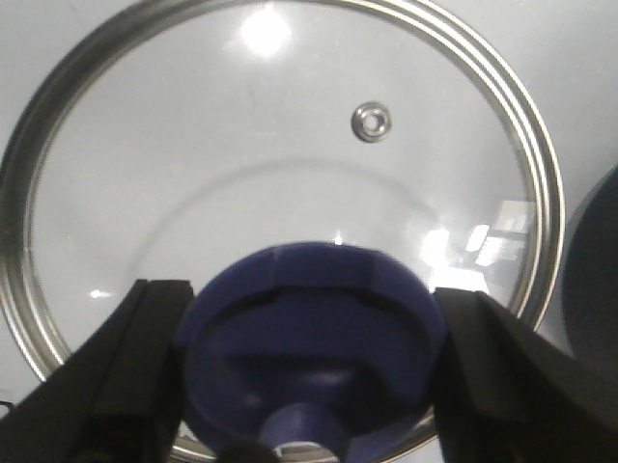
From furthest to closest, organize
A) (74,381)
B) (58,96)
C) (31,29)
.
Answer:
(31,29), (58,96), (74,381)

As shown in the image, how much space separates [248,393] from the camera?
0.298 ft

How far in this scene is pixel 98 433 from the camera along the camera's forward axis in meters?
0.07

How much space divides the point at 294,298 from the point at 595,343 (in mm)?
177

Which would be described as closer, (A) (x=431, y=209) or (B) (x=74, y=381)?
(B) (x=74, y=381)

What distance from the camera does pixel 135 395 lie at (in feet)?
0.24

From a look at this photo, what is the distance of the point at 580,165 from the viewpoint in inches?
8.82

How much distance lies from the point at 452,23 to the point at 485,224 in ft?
0.34

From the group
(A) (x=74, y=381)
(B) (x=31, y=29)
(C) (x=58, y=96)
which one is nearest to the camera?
(A) (x=74, y=381)

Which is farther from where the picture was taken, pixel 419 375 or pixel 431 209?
pixel 431 209

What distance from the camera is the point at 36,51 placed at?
212 mm

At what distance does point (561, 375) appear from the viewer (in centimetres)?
7.5

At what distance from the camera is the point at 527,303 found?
171mm

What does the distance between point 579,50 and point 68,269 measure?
25.8 cm

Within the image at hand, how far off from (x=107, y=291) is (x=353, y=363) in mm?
178

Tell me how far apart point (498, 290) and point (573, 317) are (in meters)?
0.03

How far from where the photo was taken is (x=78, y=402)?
0.07 m

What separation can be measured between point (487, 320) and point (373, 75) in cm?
14.5

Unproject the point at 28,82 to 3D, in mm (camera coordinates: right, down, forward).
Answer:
(-127, -58, 215)

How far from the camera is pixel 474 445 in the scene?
0.08m

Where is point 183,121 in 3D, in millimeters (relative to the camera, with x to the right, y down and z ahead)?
(-58, -41, 219)

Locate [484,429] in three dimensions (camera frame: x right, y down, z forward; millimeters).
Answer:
(28, 35, 75)

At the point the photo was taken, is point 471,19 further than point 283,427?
Yes
